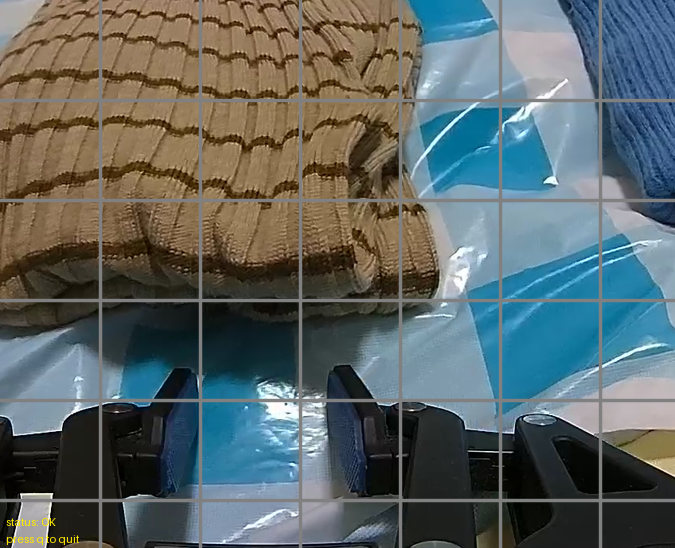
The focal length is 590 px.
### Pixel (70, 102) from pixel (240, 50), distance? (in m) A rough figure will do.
0.07 m

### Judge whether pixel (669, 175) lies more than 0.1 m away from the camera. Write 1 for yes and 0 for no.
1

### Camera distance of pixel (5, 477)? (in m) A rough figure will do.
0.08 m

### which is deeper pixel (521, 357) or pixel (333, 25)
pixel (333, 25)

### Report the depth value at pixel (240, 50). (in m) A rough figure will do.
0.22 m

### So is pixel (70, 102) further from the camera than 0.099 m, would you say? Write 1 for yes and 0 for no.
1

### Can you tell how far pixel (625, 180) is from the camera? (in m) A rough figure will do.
0.23 m

